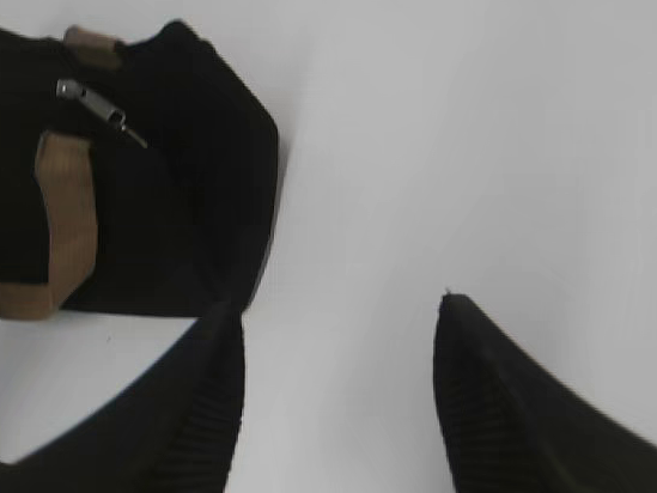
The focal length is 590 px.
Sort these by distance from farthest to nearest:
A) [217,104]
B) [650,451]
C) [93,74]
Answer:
[217,104] > [93,74] > [650,451]

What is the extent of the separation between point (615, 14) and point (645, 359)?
0.279 m

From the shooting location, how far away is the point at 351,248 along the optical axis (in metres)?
0.441

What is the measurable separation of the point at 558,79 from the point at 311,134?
0.204m

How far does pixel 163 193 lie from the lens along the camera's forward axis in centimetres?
33.8

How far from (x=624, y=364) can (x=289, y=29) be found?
1.199ft

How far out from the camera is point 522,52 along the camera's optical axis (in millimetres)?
472

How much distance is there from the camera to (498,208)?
442mm

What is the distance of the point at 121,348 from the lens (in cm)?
43.2

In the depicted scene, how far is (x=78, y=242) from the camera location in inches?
13.37

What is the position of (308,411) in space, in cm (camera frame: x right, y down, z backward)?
(-1.4, 11.4, -41.4)

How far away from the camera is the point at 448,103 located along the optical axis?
465mm

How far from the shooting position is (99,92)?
0.989 feet

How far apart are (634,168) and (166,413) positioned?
1.487ft

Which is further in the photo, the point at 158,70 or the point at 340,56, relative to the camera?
the point at 340,56

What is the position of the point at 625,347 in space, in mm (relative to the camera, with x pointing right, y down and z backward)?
(209, 71, -413)

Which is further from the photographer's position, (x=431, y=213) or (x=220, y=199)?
(x=431, y=213)

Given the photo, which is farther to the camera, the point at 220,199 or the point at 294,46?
the point at 294,46

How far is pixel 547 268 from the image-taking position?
42.9 cm

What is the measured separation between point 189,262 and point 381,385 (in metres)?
0.159

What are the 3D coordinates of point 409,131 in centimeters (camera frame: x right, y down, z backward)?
(6.5, -9.2, -46.1)

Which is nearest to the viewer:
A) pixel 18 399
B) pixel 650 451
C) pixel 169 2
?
pixel 650 451

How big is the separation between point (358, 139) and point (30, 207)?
23.7 centimetres
